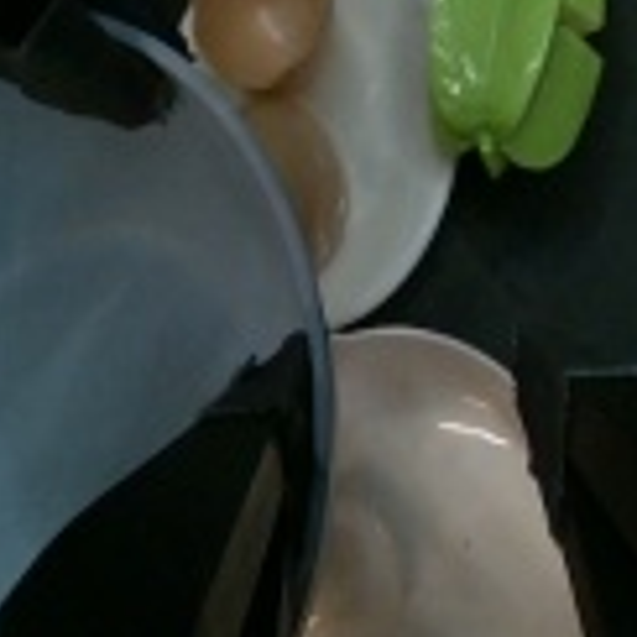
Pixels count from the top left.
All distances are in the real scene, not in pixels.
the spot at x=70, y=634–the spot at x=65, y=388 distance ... 9.4 cm.
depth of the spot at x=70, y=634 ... 7.6 cm.
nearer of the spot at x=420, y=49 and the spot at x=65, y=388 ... The spot at x=65, y=388.
